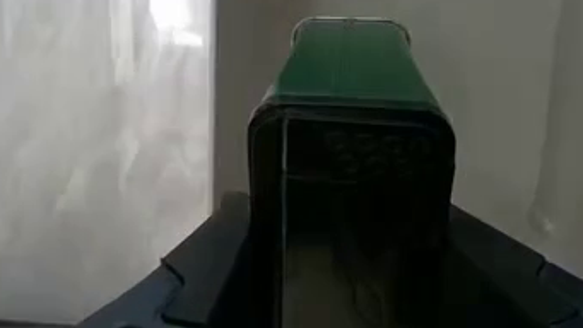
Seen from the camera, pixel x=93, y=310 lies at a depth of 286 mm.
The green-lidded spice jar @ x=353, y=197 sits 82 mm from the camera.
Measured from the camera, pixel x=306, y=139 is 79 mm away.
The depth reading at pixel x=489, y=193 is 255 mm.
